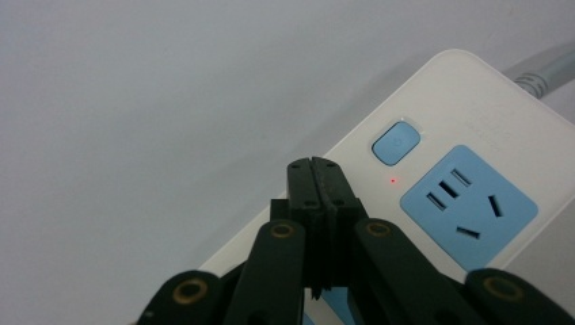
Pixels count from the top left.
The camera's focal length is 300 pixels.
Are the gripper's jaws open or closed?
They are closed.
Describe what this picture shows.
A black gripper is in front of a white power strip with blue parts and a small red light, lying on a plain pale surface.
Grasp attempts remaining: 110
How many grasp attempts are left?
110 grasp attempts
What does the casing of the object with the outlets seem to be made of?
It seems to be made of smooth, hard plastic.
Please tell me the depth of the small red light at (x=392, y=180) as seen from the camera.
About 111 millimeters
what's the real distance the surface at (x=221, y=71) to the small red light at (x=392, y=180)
About 112 millimeters
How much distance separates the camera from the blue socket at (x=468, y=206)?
About 106 millimeters
